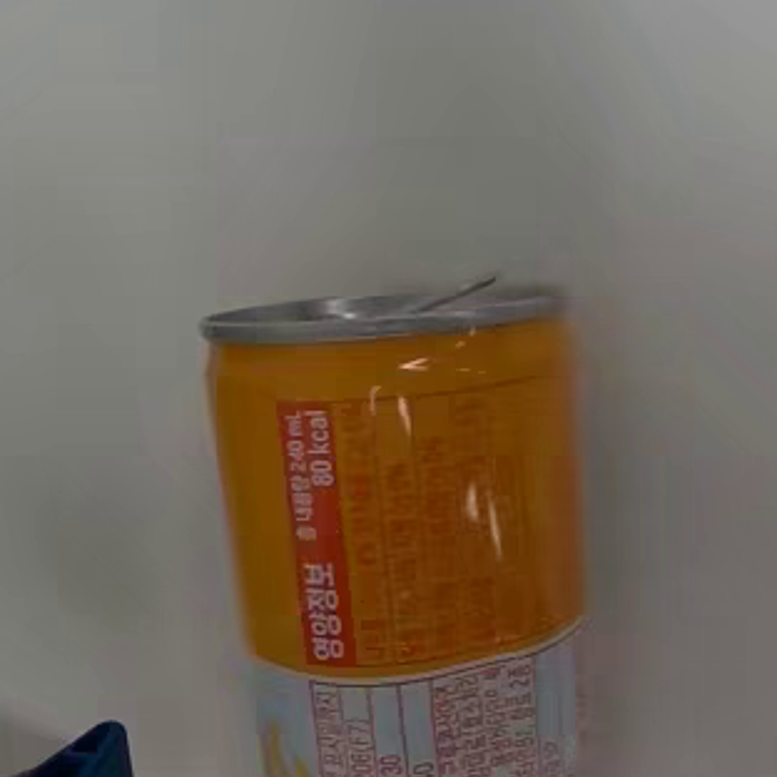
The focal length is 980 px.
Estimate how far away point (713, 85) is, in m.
0.144
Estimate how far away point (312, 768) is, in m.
0.131
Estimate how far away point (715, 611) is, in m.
0.163
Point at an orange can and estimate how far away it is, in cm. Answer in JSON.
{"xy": [417, 733], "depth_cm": 12.7}
